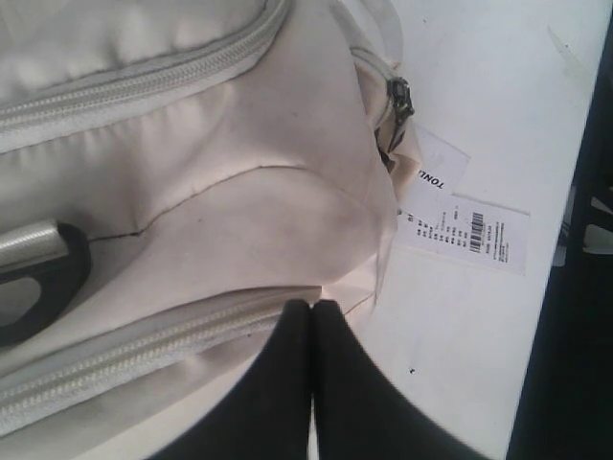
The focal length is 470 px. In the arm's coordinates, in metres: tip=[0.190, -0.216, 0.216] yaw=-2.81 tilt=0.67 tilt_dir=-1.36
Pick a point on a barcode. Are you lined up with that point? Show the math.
Barcode: at (476, 233)
Going straight down, the gripper lands at: (278, 349)
Error right in the picture: about 0.145 m
Error up in the picture: about 0.083 m
Picture right, in the arm's axes = (cos(yaw), sin(yaw)) = (cos(-2.81), sin(-2.81)) = (-0.946, -0.326)
Picture up, in the arm's axes = (-sin(yaw), cos(yaw)) = (0.326, -0.946)
Move = error right * picture right + error up * picture up = 0.145 * (-0.946, -0.326) + 0.083 * (0.326, -0.946) = (-0.110, -0.126) m
Target = tip + move = (0.190, -0.216) + (-0.110, -0.126) = (0.080, -0.342) m
Length of the move = sqrt((-0.110)^2 + (-0.126)^2) = 0.167 m
Lined up (within 0.02 m)? 0.167 >= 0.02, so no
